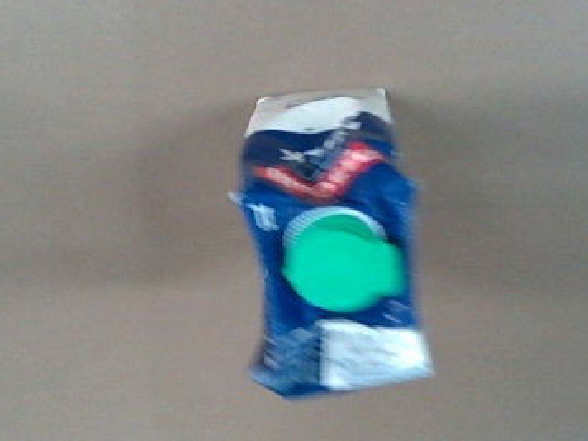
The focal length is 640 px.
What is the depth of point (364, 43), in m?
0.364
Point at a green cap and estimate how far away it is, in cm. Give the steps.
Position in the image: (339, 266)
Edge pixels: (305, 229), (377, 300)
Apparent span = sqrt((377 - 305)^2 + (300 - 229)^2) = 101 px
True span ≈ 3.4 cm
Distance from the camera = focal length * true span / apparent span = 640 * 3.4 / 101 = 21.5 cm
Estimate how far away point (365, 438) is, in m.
0.465
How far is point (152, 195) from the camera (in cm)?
40.5
